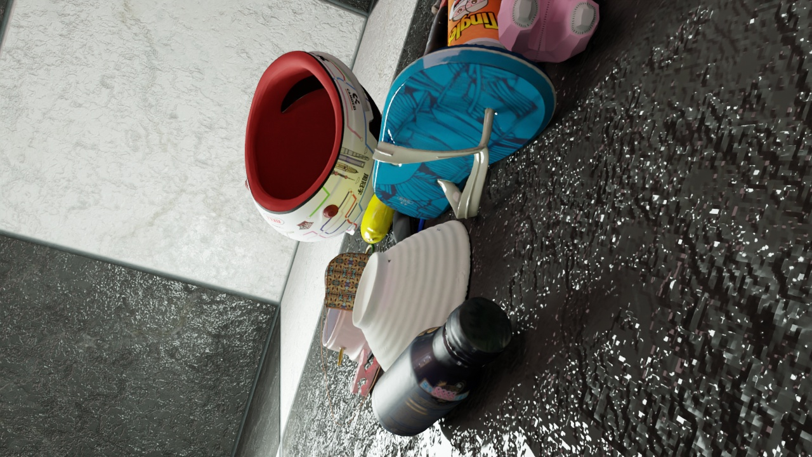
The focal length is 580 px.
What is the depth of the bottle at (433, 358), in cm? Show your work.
Edge pixels: (382, 426), (501, 307)
True size ≈ 12.3 cm
Size in pixels = √((501 − 382)² + (426 − 307)²) = 168 px
Depth = focal length × true size ÷ size in pixels = 580 × 12.3 ÷ 168 = 42.5 cm
